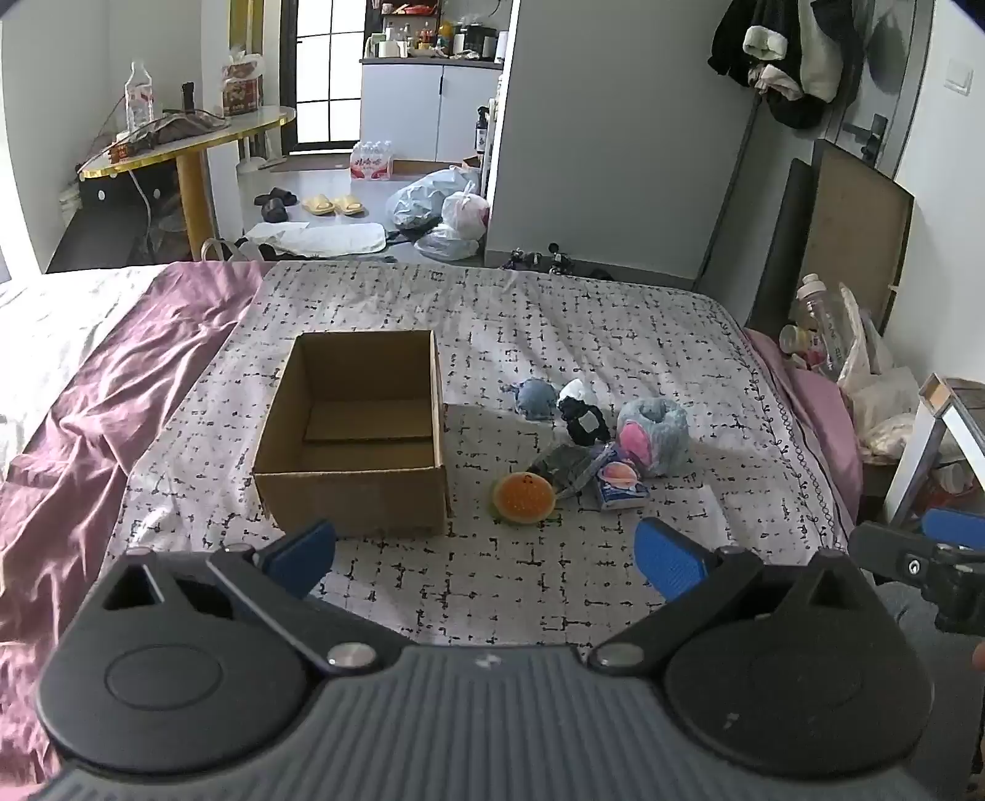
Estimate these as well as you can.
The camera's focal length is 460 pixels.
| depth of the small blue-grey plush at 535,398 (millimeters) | 541 |
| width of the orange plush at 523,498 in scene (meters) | 0.061 |
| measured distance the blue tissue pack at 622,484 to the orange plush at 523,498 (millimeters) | 102 |
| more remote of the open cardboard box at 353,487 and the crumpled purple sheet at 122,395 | crumpled purple sheet |
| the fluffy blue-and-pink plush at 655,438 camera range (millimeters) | 461 |
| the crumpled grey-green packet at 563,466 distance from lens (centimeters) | 43.7 |
